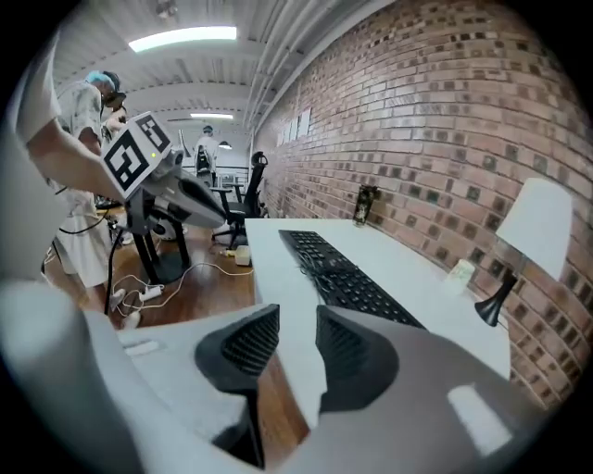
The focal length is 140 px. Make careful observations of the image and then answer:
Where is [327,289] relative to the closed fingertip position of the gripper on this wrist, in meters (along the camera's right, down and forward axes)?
(0.056, 0.035, 0.111)

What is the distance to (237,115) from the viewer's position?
3272 millimetres

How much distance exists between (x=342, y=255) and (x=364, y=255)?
0.388ft

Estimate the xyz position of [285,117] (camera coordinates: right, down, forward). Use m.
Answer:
(-0.178, -1.789, 1.742)

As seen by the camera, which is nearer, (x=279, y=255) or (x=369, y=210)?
(x=279, y=255)

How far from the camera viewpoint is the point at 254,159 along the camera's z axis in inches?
53.36

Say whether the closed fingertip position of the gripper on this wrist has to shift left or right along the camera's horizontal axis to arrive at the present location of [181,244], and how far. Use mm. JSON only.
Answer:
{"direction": "left", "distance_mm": 1123}

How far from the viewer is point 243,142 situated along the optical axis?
3861mm

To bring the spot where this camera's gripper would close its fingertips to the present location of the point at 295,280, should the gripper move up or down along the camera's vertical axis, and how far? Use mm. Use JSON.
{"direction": "down", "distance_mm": 36}

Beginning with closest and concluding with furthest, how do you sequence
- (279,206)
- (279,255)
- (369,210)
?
1. (279,255)
2. (369,210)
3. (279,206)

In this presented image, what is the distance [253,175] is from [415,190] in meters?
1.42

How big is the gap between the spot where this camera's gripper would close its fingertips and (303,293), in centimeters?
14.4

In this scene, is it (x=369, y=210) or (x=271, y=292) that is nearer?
(x=271, y=292)

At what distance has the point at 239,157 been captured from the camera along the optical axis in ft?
13.40

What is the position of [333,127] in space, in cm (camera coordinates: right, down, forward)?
(26.5, -81.1, 88.0)

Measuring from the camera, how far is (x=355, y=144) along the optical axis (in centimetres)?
72.4

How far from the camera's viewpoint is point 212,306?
0.90 m

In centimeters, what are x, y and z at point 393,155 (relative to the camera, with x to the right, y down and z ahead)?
(44.6, -37.1, 52.7)

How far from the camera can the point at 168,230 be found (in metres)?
1.38

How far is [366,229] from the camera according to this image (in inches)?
25.14

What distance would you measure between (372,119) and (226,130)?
4.76 metres

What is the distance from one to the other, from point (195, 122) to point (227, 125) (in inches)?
41.75

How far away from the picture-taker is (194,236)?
1.69 m

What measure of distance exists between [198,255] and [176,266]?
0.27 m

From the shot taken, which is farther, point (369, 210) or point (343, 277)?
point (369, 210)

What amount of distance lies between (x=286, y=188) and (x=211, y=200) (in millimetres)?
1657

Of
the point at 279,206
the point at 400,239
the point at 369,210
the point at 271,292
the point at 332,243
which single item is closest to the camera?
the point at 271,292
